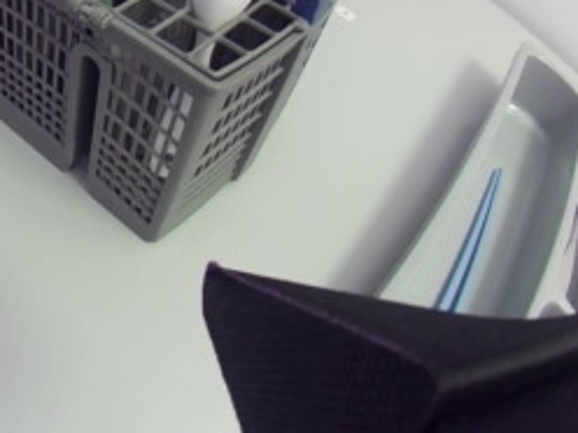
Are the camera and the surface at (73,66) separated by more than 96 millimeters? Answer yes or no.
yes
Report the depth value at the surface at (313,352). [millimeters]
roughly 78 millimeters
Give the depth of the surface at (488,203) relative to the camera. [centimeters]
roughly 38.2 centimeters
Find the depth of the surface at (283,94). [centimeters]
roughly 25.2 centimeters
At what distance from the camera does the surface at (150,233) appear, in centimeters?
roughly 25.9 centimeters
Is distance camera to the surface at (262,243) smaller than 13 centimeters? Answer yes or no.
no
